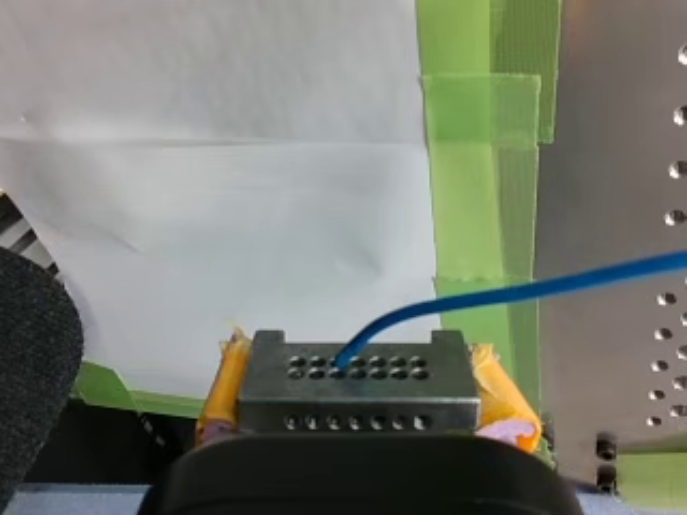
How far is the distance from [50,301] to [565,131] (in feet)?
1.053

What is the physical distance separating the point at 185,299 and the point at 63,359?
88mm

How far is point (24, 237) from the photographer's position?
0.432m

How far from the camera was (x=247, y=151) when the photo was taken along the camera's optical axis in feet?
0.913

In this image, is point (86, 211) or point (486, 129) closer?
point (486, 129)

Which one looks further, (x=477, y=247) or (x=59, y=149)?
(x=59, y=149)

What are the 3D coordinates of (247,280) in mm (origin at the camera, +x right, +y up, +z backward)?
(-50, -12, -335)

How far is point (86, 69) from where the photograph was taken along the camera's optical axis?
0.951 ft

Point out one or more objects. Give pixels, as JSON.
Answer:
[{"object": "blue cable", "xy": [574, 282]}]

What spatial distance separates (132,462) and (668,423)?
27.00 inches

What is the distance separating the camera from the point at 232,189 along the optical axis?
0.298 metres

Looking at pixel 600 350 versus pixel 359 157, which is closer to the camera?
pixel 359 157

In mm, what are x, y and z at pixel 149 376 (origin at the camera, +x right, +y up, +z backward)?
(-131, -81, -436)

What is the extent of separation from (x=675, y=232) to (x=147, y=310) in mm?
290

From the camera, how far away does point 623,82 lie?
0.203 meters

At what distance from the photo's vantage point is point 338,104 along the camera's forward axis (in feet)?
0.800

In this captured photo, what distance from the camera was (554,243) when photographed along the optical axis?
0.253 m

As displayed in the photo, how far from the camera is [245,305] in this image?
0.350m
